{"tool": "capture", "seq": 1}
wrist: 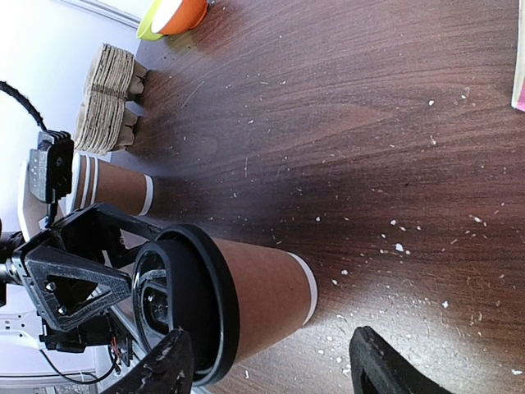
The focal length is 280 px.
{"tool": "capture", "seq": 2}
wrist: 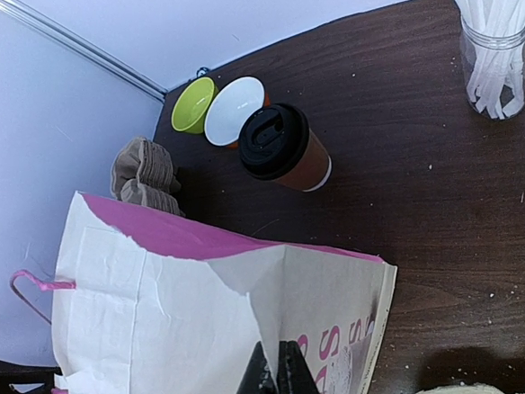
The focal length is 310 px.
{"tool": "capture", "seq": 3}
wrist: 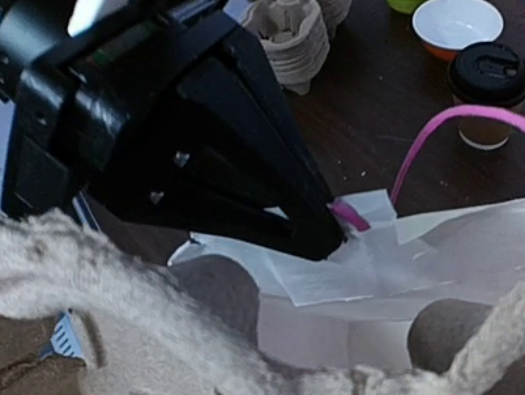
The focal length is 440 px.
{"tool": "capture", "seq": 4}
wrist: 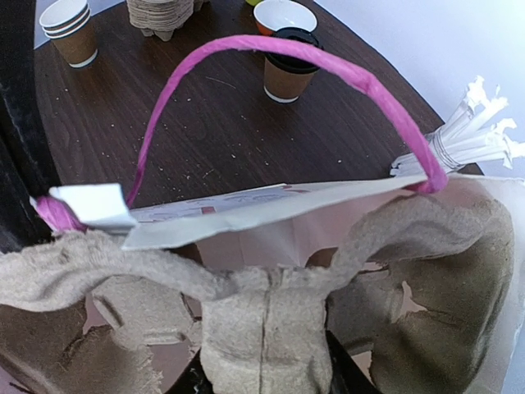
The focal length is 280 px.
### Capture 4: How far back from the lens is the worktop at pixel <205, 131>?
approx. 39.3cm

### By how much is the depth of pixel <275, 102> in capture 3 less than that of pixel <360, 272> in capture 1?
2.5cm

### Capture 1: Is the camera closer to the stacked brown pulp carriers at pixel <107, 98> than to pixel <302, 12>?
nope

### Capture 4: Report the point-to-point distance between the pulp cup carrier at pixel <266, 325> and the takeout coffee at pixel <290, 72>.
approx. 35.2cm

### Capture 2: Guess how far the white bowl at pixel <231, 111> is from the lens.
approx. 48.1cm

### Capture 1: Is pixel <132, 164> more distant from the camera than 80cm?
nope

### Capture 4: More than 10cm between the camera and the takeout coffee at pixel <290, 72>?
yep

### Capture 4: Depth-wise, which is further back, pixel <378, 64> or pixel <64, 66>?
pixel <378, 64>

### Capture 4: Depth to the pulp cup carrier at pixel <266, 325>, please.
approx. 5.8cm

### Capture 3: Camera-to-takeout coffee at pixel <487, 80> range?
approx. 37.7cm

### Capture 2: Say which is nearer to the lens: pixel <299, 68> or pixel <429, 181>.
pixel <429, 181>

